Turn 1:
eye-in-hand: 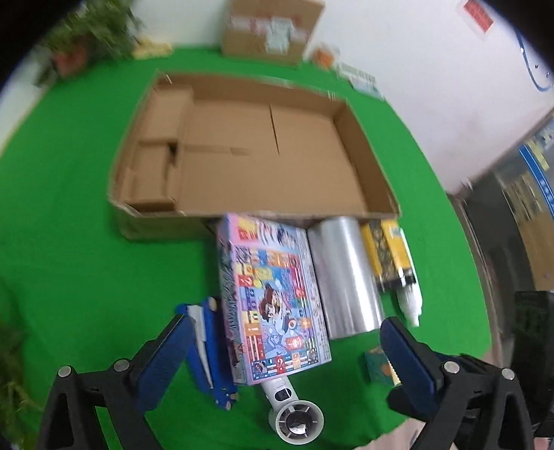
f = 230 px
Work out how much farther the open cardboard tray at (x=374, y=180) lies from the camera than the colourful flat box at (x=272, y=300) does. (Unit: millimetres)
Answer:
About 155 millimetres.
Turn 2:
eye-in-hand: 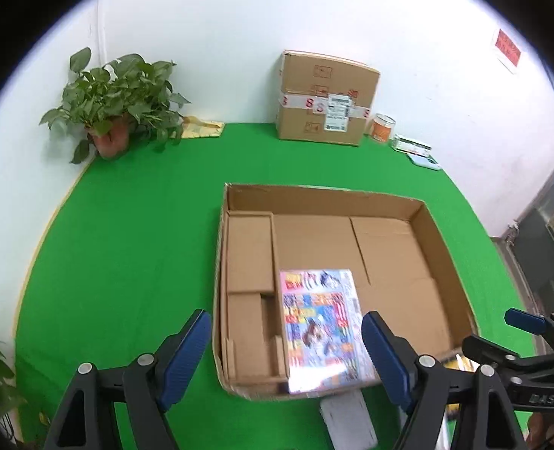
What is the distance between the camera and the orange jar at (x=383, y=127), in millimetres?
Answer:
About 769 millimetres.
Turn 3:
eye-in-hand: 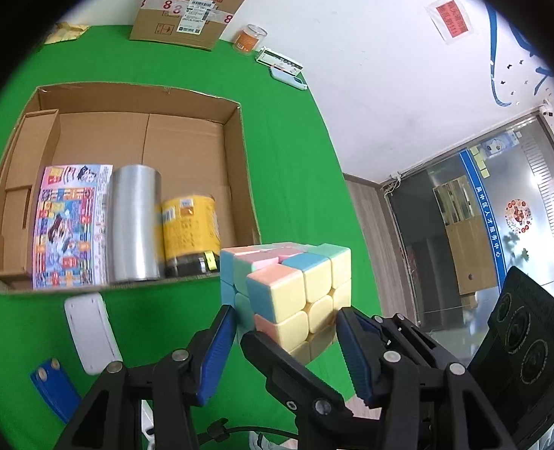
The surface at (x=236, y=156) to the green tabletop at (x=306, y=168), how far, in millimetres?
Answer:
About 236 millimetres.
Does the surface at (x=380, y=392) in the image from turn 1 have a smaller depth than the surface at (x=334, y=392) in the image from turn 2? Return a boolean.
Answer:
False
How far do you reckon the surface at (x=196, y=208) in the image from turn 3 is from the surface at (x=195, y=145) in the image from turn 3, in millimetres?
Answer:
About 184 millimetres.
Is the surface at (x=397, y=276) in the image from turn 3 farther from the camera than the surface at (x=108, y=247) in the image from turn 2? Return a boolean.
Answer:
True
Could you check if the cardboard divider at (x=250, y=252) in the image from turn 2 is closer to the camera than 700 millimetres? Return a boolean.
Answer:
True
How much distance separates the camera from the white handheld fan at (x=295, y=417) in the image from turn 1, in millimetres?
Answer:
About 198 millimetres.
